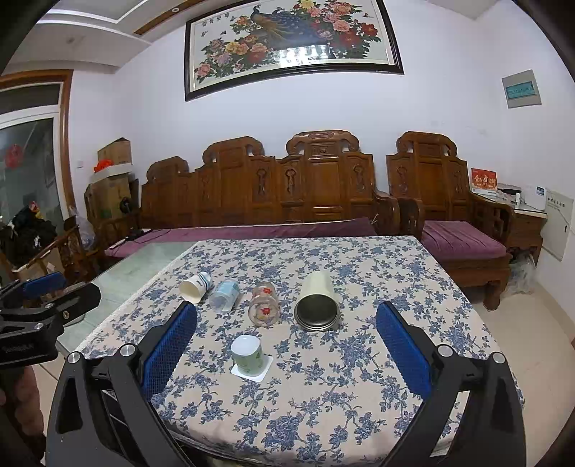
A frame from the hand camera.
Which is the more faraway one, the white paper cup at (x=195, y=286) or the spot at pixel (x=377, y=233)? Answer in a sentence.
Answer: My answer is the spot at pixel (x=377, y=233).
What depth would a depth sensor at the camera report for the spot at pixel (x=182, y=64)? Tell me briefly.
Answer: 1.407 meters or so.
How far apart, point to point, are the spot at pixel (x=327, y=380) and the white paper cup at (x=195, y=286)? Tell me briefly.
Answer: Estimated: 0.395 meters.
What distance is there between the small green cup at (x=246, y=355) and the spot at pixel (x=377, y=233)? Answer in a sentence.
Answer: I'd say 1.123 meters.
